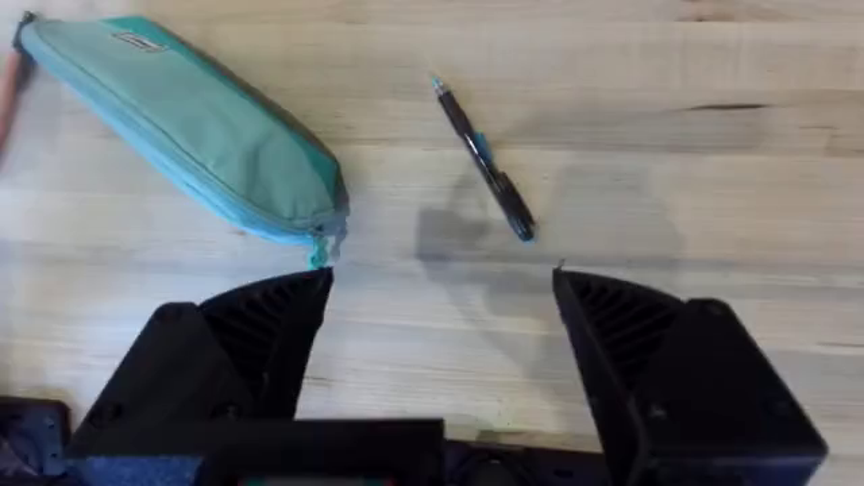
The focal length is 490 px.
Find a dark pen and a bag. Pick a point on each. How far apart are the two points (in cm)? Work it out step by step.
Dark pen: pixel (482, 159), depth ≈ 37.5 cm
Bag: pixel (176, 115), depth ≈ 31.7 cm
Gap across the image ≈ 20.3 cm
Depth gap = 37.5 - 31.7 = 5.8 cm
Total distance = √(gap across the image² + depth gap²) = √(20.3² + 5.8²) = 21.1 cm
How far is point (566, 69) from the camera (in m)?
0.37
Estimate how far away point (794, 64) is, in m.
0.35
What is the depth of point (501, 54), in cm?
36.9
